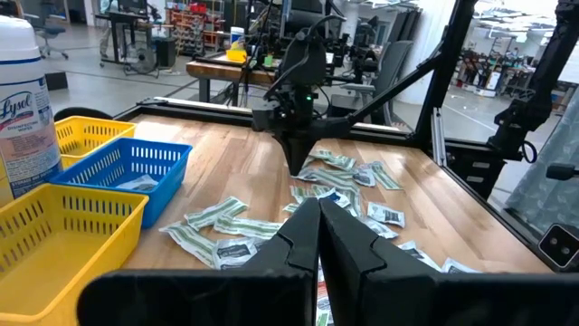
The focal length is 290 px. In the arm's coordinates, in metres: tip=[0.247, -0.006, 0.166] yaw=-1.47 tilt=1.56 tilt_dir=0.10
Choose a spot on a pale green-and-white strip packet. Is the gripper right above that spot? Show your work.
Pale green-and-white strip packet: pixel (202, 218)
Going straight down, the gripper lands: below the picture
Gap right in the picture ≈ -0.107 m
Gap up in the picture ≈ 0.236 m
Picture right, in the arm's axes = (cos(yaw), sin(yaw)) = (cos(-1.47), sin(-1.47)) = (0.101, -0.995)
Picture up, in the arm's axes = (-sin(yaw), cos(yaw)) = (0.995, 0.101)
Move = gap right * picture right + gap up * picture up = -0.107 * (0.101, -0.995) + 0.236 * (0.995, 0.101) = (0.224, 0.130) m
New position = tip + move = (0.247, -0.006) + (0.224, 0.130) = (0.471, 0.124) m
Length of the move = sqrt(0.224^2 + 0.130^2) = 0.259 m
Lined up (within 0.02 m)? 0.259 >= 0.02, so no
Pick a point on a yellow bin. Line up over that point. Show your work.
Yellow bin: pixel (71, 225)
Going straight down, the gripper lands: below the picture
Gap right in the picture ≈ -0.236 m
Gap up in the picture ≈ 0.180 m
Picture right, in the arm's axes = (cos(yaw), sin(yaw)) = (cos(-1.47), sin(-1.47)) = (0.101, -0.995)
Picture up, in the arm's axes = (-sin(yaw), cos(yaw)) = (0.995, 0.101)
Move = gap right * picture right + gap up * picture up = -0.236 * (0.101, -0.995) + 0.180 * (0.995, 0.101) = (0.155, 0.253) m
New position = tip + move = (0.247, -0.006) + (0.155, 0.253) = (0.402, 0.247) m
Length of the move = sqrt(0.155^2 + 0.253^2) = 0.297 m
Lined up to begin with (within 0.02 m)? 0.297 >= 0.02, so no
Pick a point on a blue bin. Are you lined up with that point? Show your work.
Blue bin: pixel (133, 158)
Going straight down, the gripper lands: below the picture
Gap right in the picture ≈ -0.242 m
Gap up in the picture ≈ 0.330 m
Picture right, in the arm's axes = (cos(yaw), sin(yaw)) = (cos(-1.47), sin(-1.47)) = (0.101, -0.995)
Picture up, in the arm's axes = (-sin(yaw), cos(yaw)) = (0.995, 0.101)
Move = gap right * picture right + gap up * picture up = -0.242 * (0.101, -0.995) + 0.330 * (0.995, 0.101) = (0.304, 0.274) m
New position = tip + move = (0.247, -0.006) + (0.304, 0.274) = (0.551, 0.268) m
Length of the move = sqrt(0.304^2 + 0.274^2) = 0.409 m
Lined up (within 0.02 m)? 0.409 >= 0.02, so no
